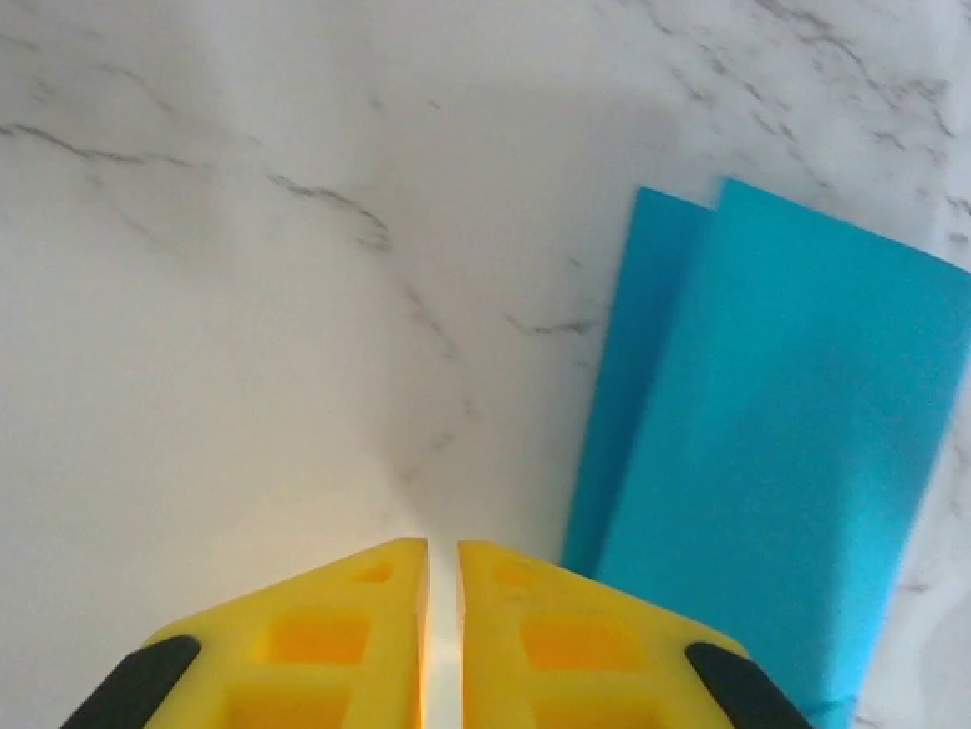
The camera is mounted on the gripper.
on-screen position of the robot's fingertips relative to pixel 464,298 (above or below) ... below
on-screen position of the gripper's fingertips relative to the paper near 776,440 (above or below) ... below
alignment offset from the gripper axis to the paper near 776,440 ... 6.2 centimeters to the right, then 0.1 centimeters up
